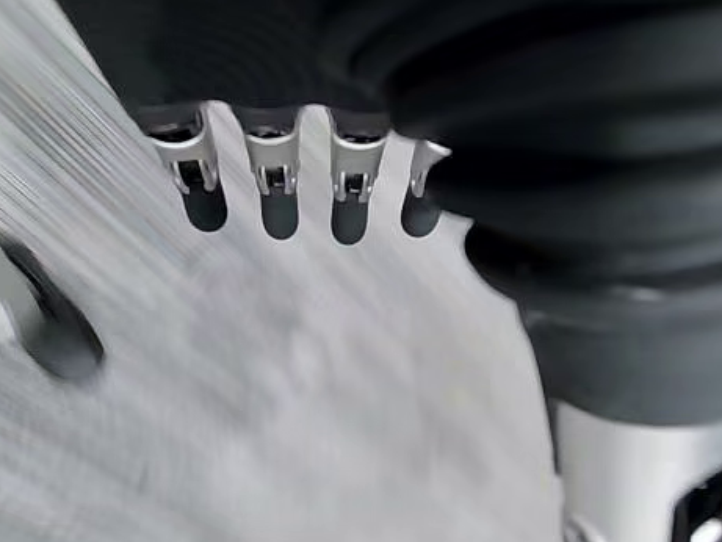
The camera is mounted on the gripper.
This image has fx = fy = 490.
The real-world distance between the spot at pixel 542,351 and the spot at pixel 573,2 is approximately 48 millimetres.
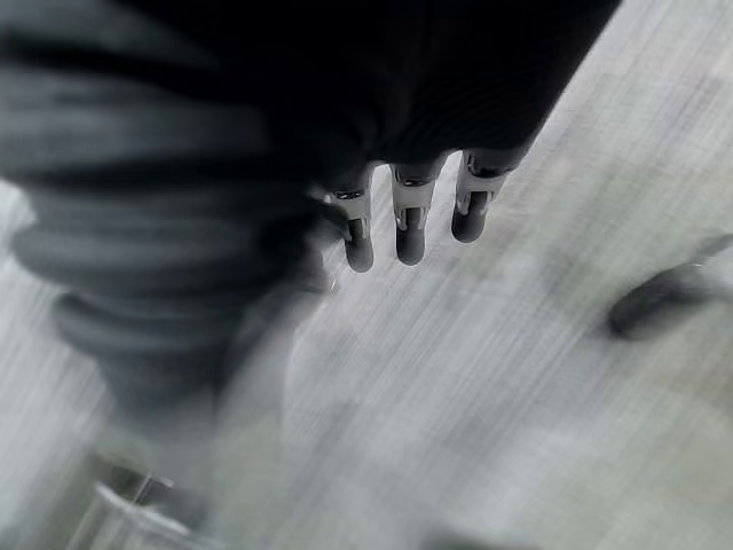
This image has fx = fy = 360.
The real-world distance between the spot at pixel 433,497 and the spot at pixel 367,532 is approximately 119 millimetres.
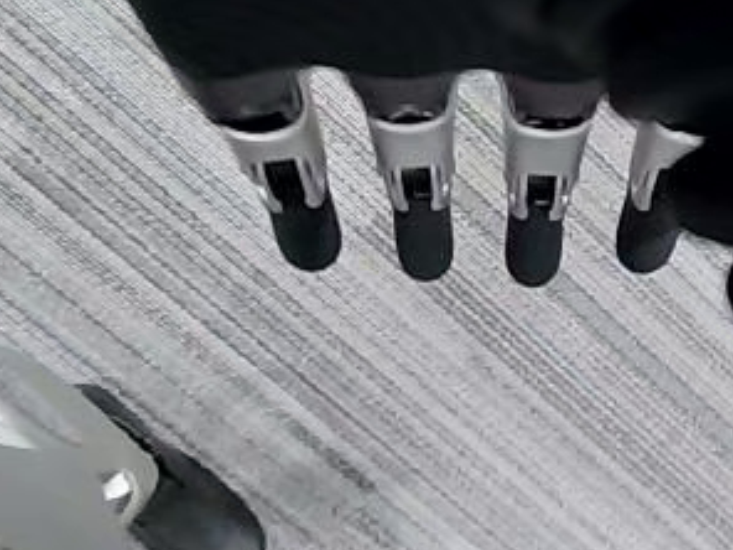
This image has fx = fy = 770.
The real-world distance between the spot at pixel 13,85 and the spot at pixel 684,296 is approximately 517 millimetres.
